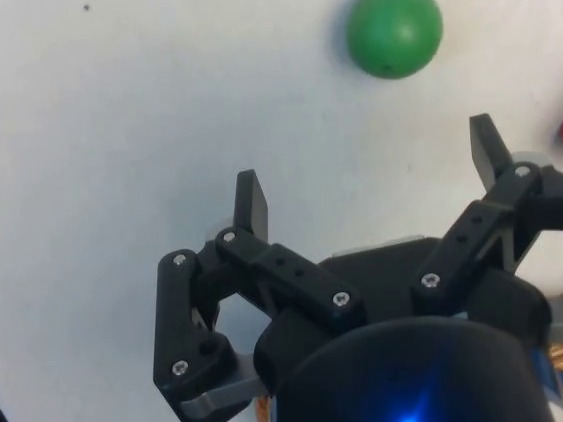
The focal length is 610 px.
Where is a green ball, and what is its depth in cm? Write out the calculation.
Pixel: (395, 28)
Endpoints: (346, 35), (441, 35)
Size in pixels = 441 - 346 = 95 px
Actual size ≈ 4.2 cm
Distance = focal length * actual size / size in pixels = 610 * 4.2 / 95 = 27.0 cm
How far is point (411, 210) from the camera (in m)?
0.368
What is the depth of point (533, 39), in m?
0.304
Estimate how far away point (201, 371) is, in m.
0.148
